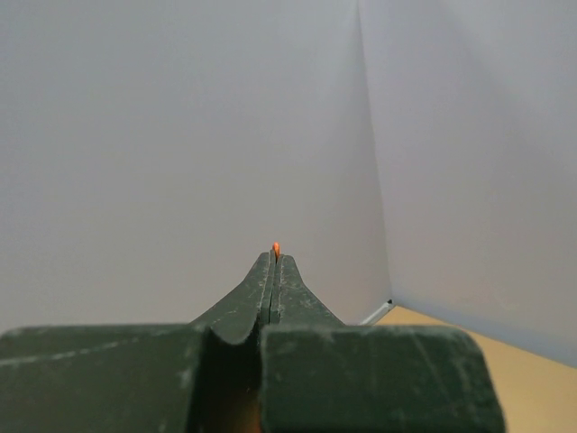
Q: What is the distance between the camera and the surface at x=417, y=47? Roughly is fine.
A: 86 cm
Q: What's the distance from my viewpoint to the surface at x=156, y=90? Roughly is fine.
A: 60 cm
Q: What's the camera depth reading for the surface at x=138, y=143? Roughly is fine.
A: 60 cm
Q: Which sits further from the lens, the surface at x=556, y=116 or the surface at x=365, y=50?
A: The surface at x=365, y=50
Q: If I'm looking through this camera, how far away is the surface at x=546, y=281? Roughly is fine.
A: 83 cm
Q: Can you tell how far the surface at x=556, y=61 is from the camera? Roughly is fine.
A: 67 cm
